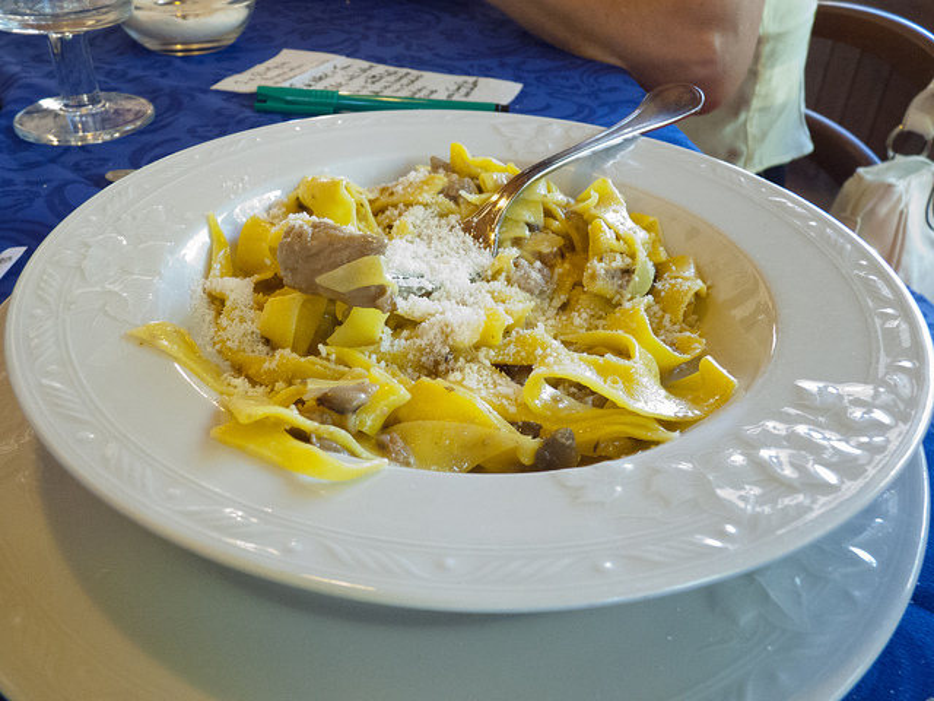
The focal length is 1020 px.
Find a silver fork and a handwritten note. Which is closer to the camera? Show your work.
Silver fork: at (613, 136), depth ≈ 36.7 cm
Handwritten note: at (365, 78), depth ≈ 47.4 cm
Comparison: 36.7 < 47.4
Closer: silver fork
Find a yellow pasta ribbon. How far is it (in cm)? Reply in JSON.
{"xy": [289, 449], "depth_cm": 23.1}
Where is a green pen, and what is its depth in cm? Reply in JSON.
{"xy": [355, 102], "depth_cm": 42.8}
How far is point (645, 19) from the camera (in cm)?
49.3
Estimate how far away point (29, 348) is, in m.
0.250
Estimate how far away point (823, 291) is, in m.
0.287
